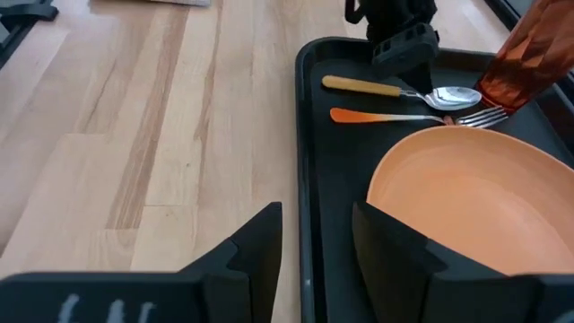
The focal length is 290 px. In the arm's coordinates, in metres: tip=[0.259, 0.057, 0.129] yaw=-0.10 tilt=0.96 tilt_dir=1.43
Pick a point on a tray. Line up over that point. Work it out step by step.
Tray: at (308, 170)
Going straight down, the gripper lands at: (291, 291)
Offset right in the picture ≈ 0.017 m
Offset up in the picture ≈ 0.110 m
Picture right, in the arm's axes = (cos(yaw), sin(yaw)) = (cos(-0.10), sin(-0.10)) = (0.995, -0.100)
Picture up, in the arm's axes = (-sin(yaw), cos(yaw)) = (0.100, 0.995)
Move = offset right × picture right + offset up × picture up = 0.017 × (0.995, -0.100) + 0.110 × (0.100, 0.995) = (0.028, 0.108) m
Target = tip + move = (0.259, 0.057) + (0.028, 0.108) = (0.287, 0.165) m
Length of the move = √(0.028² + 0.108²) = 0.112 m
Lined up before the move (within 0.02 m)? 0.112 ≥ 0.02, so no
